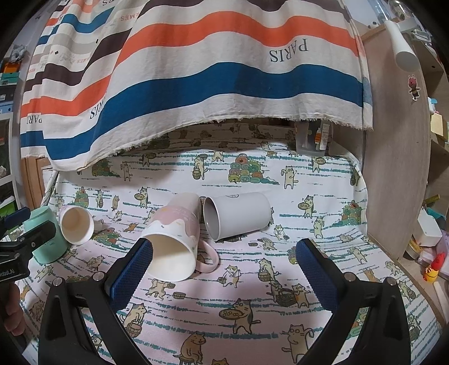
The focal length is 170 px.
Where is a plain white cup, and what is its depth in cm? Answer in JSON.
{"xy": [229, 216], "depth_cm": 28.3}
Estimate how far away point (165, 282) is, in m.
0.204
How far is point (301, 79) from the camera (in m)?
0.270
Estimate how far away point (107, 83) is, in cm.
30.8
